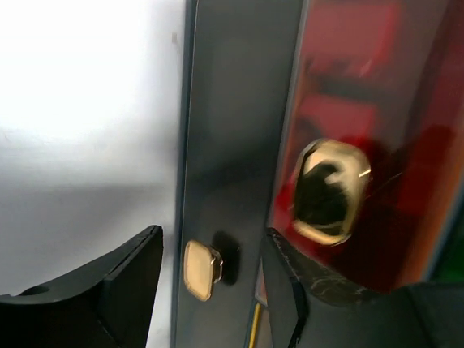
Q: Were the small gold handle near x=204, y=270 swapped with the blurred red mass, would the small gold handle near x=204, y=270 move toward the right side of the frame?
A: yes
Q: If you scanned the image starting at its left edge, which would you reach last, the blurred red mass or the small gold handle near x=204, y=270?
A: the blurred red mass
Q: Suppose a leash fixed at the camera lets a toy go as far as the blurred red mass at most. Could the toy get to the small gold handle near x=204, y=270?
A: no
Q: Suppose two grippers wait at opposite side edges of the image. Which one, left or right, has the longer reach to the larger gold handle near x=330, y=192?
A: left
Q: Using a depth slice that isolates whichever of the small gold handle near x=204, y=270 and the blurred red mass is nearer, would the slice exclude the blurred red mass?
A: no
